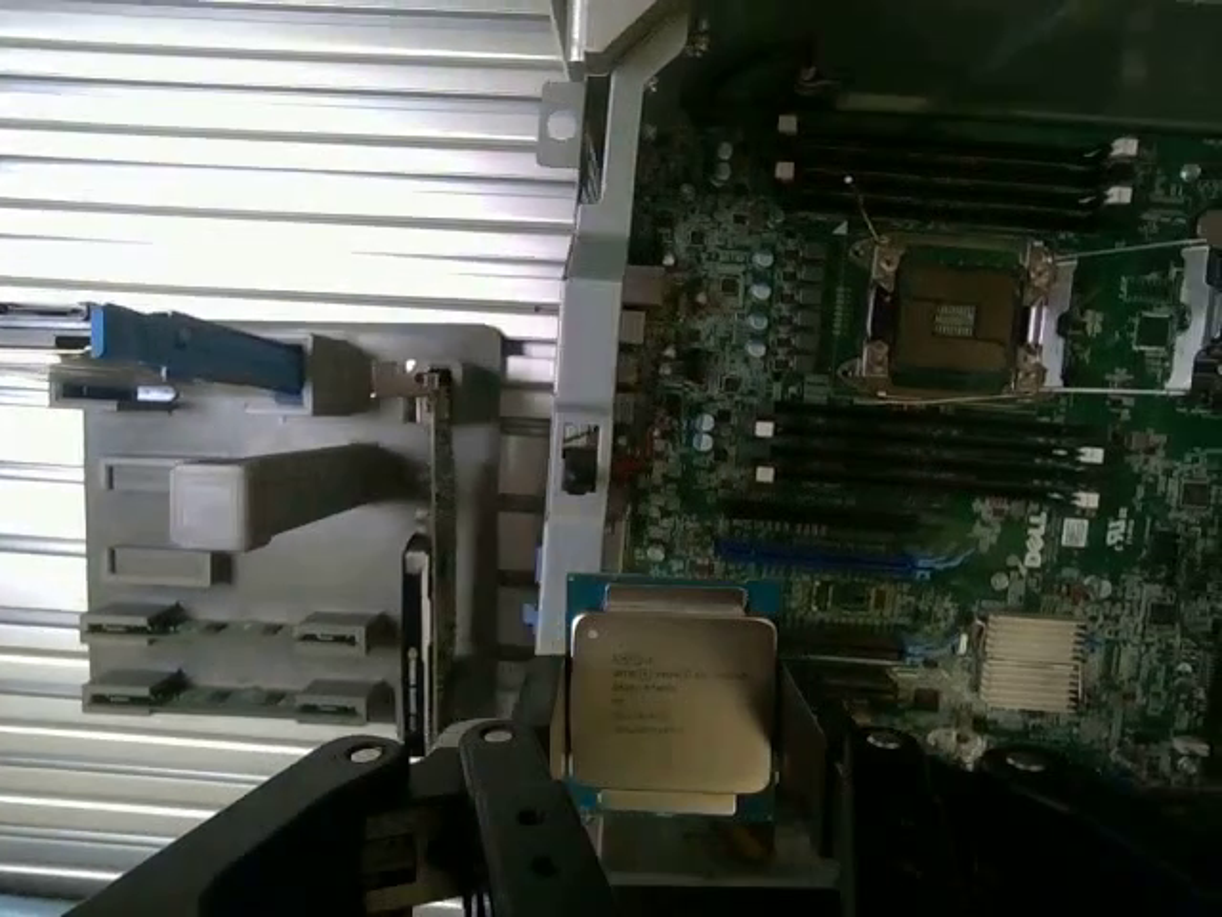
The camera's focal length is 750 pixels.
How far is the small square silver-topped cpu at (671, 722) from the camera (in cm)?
13.6
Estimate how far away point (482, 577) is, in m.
0.386
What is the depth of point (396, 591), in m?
0.381
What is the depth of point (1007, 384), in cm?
35.3
